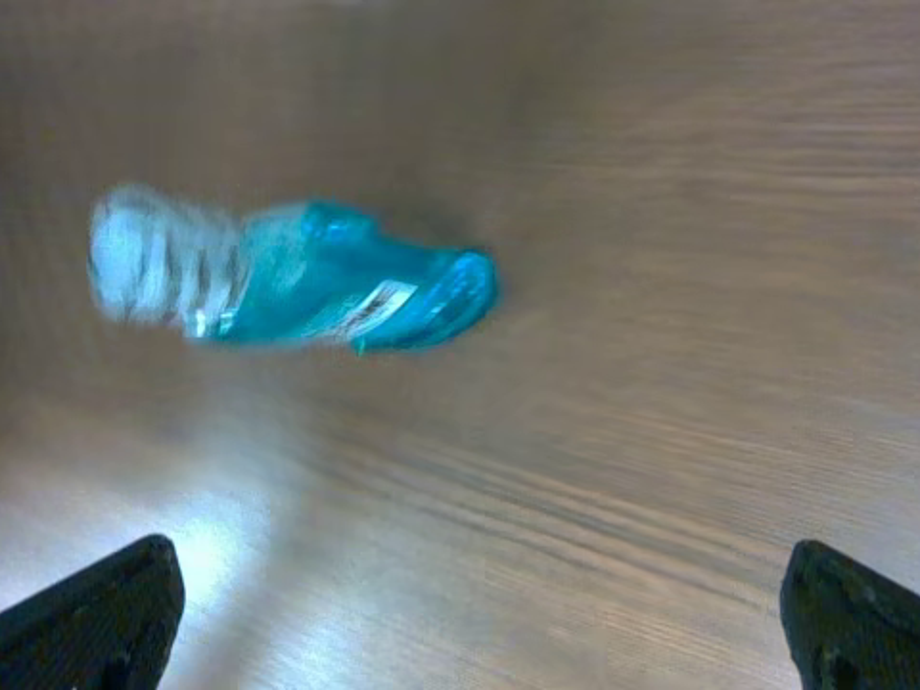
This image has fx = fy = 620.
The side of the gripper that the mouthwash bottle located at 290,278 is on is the left.
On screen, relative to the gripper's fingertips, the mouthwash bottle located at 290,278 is higher.
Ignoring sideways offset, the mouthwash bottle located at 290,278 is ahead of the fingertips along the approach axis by 0.124 metres.
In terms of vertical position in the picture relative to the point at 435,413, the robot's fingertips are further down.
